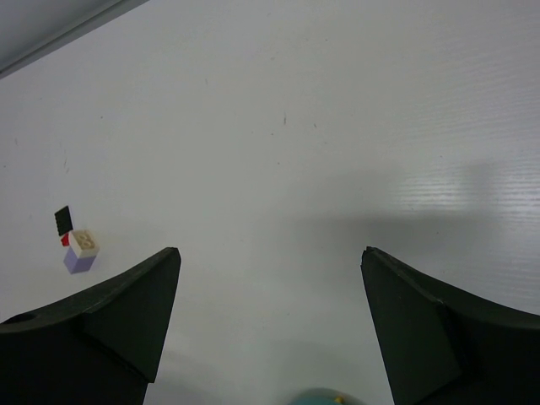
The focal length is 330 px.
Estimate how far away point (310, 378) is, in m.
0.37
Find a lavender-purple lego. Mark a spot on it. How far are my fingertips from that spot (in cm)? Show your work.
Where the fingertips would meet: pixel (269, 255), depth ≈ 14.9 cm
Lavender-purple lego: pixel (76, 265), depth ≈ 56.0 cm
Forward = object depth − fingertip depth = 56.0 − 14.9 = 41.1 cm
Right of the fingertips ≈ -33.7 cm
Down from the fingertips ≈ 7.8 cm
Total distance = √(forward² + right² + down²) = √(41.1² + (-33.7)² + 7.8²) = 53.7 cm
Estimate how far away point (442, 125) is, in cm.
29.4
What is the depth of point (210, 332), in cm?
44.5
